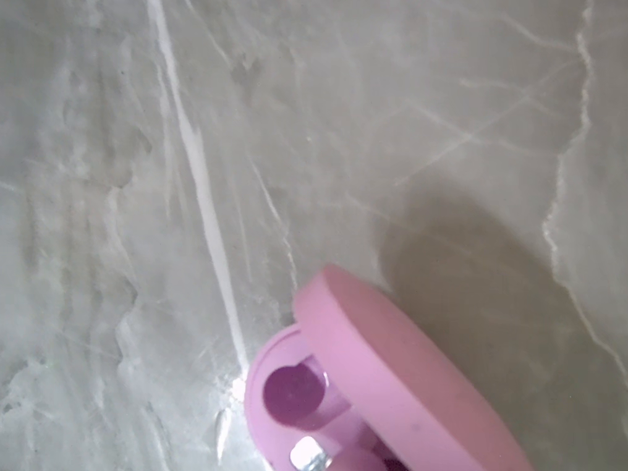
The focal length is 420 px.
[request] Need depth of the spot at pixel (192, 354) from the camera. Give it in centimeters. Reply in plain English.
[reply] Along the camera's viewing axis, the spot at pixel (192, 354) is 12.6 cm out.
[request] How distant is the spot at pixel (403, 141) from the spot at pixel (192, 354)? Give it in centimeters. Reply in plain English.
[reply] The 3D distance between the spot at pixel (192, 354) and the spot at pixel (403, 141) comes to 8.3 cm.
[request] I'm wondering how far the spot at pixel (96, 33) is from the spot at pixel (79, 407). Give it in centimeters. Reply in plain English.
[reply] The 3D distance between the spot at pixel (79, 407) and the spot at pixel (96, 33) comes to 10.7 cm.
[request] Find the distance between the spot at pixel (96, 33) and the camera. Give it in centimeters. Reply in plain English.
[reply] The estimated depth of the spot at pixel (96, 33) from the camera is 13.5 cm.
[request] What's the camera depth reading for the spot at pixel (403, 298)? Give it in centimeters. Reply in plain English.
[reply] The spot at pixel (403, 298) appears at a camera distance of 11.1 cm.
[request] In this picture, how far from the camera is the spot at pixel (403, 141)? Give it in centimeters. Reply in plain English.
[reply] The distance from the camera to the spot at pixel (403, 141) is 11.2 cm.
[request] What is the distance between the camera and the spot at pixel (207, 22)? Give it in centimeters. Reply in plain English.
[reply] The distance between the lens and the spot at pixel (207, 22) is 12.6 cm.
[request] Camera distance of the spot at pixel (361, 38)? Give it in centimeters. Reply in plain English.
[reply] Seen from the camera, the spot at pixel (361, 38) lies at a depth of 11.5 cm.
